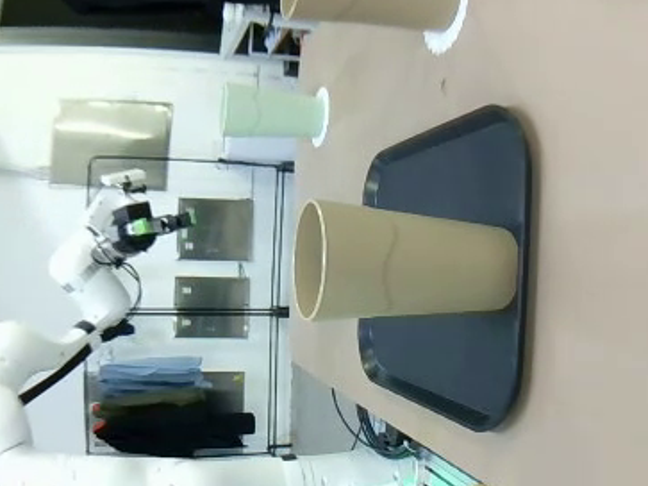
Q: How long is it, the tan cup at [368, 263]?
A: 0.169 meters
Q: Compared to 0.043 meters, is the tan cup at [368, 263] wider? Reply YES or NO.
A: YES
